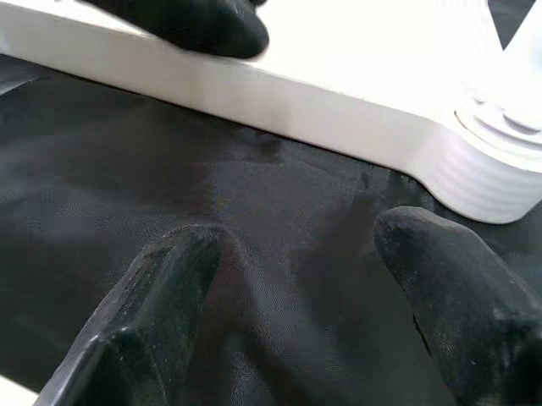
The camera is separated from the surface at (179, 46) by 12.8 cm.
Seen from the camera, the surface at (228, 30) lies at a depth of 12.1 cm.
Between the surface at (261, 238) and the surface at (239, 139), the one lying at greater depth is the surface at (239, 139).
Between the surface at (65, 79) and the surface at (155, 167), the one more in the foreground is the surface at (155, 167).
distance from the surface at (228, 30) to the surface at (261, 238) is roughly 7.8 cm
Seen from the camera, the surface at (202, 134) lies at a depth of 17.9 cm.
